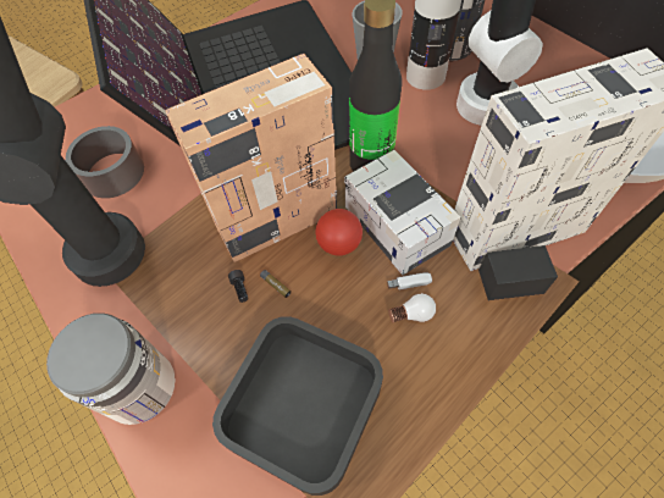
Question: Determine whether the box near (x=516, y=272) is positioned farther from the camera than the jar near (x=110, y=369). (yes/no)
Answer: yes

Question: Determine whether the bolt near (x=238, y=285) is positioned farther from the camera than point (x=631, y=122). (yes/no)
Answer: yes

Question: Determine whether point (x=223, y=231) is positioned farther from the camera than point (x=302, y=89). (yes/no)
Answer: yes

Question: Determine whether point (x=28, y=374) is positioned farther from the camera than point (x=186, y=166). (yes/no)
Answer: yes

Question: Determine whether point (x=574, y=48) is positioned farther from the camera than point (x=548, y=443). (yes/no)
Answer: no

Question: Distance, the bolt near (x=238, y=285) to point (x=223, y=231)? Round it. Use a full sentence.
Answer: The real-world distance between the bolt near (x=238, y=285) and point (x=223, y=231) is approximately 7 centimeters.

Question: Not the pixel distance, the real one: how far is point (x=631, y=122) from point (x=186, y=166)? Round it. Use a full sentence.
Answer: distance from point (x=631, y=122) to point (x=186, y=166) is roughly 53 centimeters

